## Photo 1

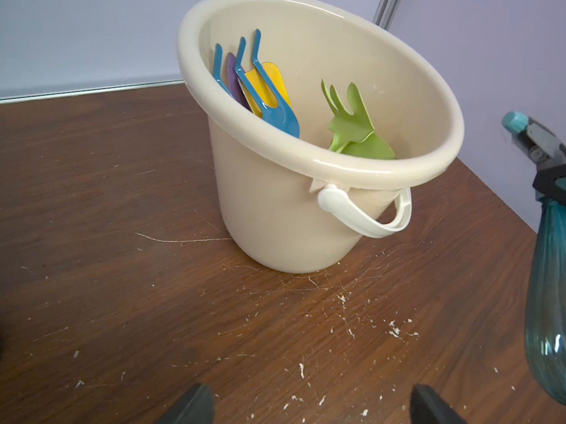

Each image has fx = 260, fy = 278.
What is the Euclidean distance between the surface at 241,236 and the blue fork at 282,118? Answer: approximately 11.7 cm
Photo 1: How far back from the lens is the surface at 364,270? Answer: approximately 32.4 cm
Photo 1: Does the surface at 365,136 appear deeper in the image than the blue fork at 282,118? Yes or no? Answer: no
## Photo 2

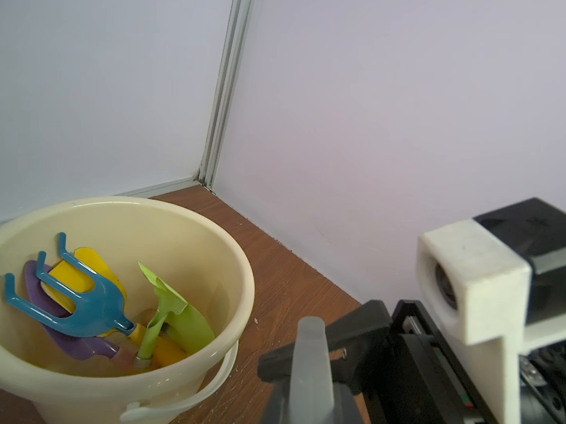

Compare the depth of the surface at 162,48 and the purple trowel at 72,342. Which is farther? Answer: the surface at 162,48
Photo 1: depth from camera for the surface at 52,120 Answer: approximately 37.3 cm
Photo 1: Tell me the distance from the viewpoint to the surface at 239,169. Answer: approximately 19.3 cm
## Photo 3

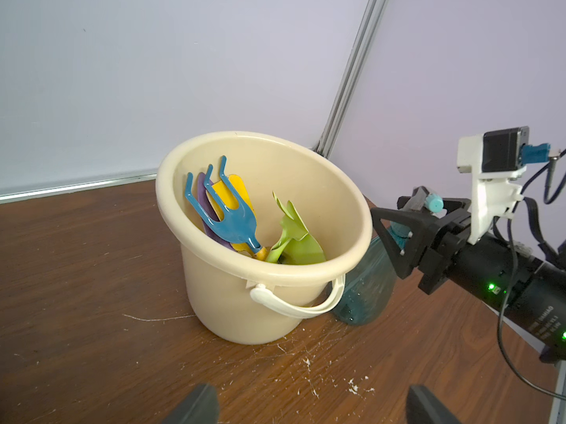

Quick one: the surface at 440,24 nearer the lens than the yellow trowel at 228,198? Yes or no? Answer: no
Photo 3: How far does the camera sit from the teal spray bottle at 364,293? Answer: approximately 34.9 cm
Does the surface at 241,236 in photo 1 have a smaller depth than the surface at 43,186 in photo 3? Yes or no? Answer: yes
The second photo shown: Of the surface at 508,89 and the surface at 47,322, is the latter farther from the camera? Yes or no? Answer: no
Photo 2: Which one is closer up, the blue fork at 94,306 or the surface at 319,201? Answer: the blue fork at 94,306
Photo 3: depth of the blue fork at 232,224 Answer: approximately 31.4 cm
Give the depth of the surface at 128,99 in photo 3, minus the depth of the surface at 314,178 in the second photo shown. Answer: -18.4 cm
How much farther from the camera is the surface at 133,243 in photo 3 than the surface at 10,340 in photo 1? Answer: 18.3 cm
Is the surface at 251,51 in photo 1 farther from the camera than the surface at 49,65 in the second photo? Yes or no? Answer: no
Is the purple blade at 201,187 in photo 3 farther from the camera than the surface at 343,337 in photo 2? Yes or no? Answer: yes
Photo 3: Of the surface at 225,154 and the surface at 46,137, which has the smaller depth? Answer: the surface at 225,154
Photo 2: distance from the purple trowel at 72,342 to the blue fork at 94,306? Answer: approximately 3.4 cm
